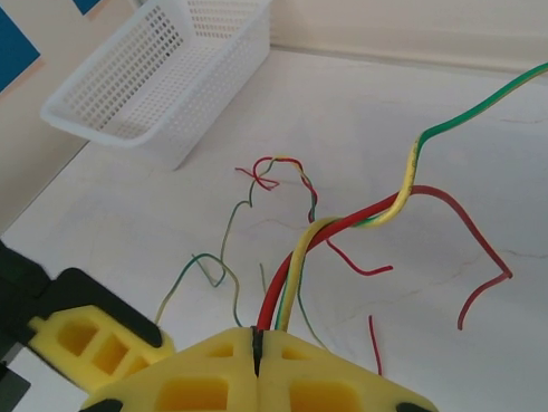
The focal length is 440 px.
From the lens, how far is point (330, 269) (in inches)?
18.43

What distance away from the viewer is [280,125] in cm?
62.0

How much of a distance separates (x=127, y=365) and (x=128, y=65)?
2.322 ft

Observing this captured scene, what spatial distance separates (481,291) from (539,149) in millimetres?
180

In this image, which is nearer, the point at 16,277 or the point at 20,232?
the point at 16,277

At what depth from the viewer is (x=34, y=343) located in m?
0.129

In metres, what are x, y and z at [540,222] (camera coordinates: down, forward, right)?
(0.016, 0.430, 0.255)

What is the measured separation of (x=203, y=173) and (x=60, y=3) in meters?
0.411

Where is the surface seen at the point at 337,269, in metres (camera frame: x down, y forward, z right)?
(0.066, 0.466, 0.066)

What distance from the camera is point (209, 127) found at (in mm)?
648

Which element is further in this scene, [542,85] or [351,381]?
[542,85]

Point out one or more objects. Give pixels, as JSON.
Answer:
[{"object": "cables", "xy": [343, 223]}]

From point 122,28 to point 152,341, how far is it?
711mm

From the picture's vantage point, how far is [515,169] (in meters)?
0.471

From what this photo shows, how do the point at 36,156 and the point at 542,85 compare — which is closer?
the point at 542,85

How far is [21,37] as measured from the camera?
26.77 inches

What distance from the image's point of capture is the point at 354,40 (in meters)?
0.666

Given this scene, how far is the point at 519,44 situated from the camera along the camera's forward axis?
0.534 metres
